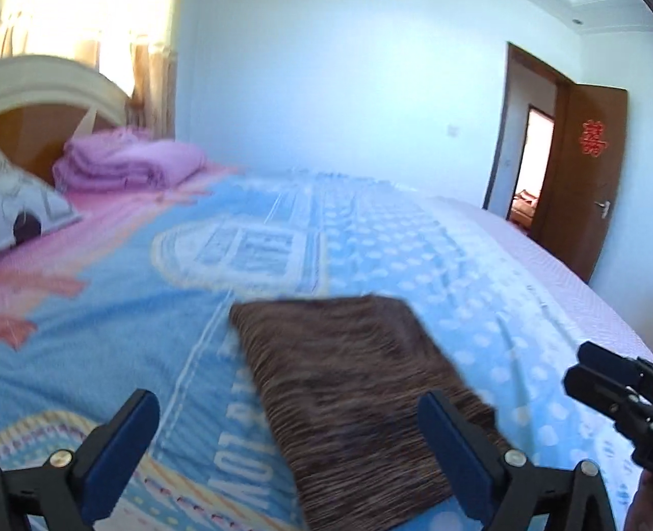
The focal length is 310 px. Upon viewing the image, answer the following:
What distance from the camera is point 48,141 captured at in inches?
29.13

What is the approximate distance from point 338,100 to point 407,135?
22.11 inches

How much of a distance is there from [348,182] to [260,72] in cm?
124.5

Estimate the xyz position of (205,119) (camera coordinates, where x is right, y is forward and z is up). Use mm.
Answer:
(-843, 2002, 1108)

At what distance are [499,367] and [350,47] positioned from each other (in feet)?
7.476

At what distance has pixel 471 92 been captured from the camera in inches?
78.51

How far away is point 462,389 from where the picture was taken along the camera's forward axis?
0.862 ft

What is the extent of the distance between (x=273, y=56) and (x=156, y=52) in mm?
936

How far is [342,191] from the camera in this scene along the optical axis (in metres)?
1.194

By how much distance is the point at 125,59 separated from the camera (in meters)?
1.025

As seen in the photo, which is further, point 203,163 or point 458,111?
point 458,111

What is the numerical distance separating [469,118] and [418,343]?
94.92 inches

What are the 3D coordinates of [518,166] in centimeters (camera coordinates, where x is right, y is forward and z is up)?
(274.2, 367.4, 147.1)

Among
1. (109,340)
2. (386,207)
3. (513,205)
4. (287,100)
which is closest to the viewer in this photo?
(109,340)

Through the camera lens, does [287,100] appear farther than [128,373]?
Yes

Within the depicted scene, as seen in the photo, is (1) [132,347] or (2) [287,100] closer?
(1) [132,347]

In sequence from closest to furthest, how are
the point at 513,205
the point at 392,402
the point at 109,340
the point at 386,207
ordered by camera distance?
1. the point at 392,402
2. the point at 109,340
3. the point at 386,207
4. the point at 513,205

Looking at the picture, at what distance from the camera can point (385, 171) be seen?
225.6 centimetres

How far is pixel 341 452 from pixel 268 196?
0.838 meters

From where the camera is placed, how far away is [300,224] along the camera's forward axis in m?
0.735

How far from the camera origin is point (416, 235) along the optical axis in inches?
31.67

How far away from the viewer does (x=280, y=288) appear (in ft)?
1.512

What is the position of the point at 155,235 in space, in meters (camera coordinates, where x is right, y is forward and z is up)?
(-0.330, 0.542, 0.066)
